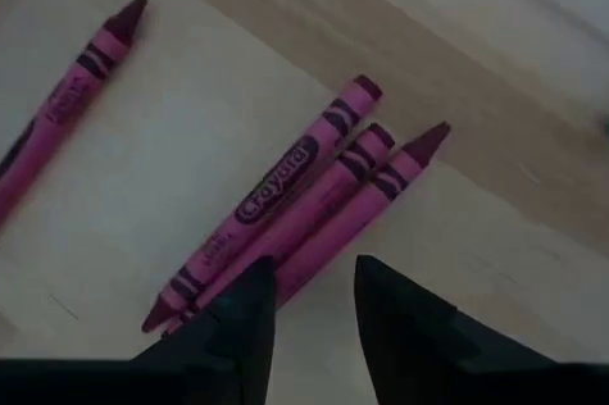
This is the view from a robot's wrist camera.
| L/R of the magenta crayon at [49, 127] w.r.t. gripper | left |
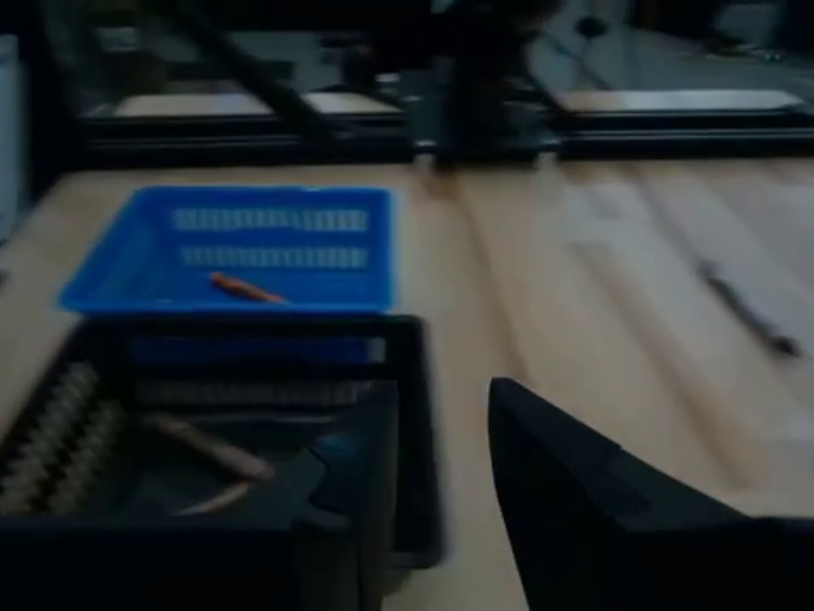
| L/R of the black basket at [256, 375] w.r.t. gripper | left |
